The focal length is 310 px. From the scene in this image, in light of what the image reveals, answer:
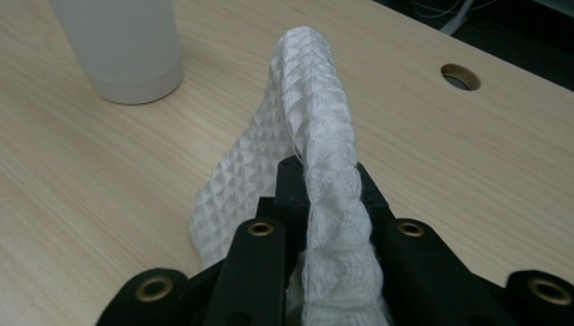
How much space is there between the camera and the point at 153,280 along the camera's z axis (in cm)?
6.1

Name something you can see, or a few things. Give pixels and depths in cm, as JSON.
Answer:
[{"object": "white waffle-textured cloth", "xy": [323, 133], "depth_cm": 9.1}]

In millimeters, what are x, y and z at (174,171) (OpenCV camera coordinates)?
(-87, 6, 236)

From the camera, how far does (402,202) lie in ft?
0.815

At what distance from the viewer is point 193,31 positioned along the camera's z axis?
0.343 m

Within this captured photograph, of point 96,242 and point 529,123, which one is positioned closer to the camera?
point 96,242

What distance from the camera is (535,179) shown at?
283 mm

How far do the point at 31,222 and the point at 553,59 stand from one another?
225.5 centimetres

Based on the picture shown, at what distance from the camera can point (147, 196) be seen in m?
0.221

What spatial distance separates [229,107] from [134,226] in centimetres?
12.9

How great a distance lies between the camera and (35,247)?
192mm

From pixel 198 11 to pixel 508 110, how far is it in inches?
14.86

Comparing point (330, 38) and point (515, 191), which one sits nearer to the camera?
point (515, 191)

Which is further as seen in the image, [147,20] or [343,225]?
[147,20]

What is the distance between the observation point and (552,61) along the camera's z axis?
1.637 meters

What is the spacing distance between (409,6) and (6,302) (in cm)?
201.4

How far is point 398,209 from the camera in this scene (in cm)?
24.4

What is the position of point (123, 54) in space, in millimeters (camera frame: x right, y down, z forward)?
(-122, -81, 229)
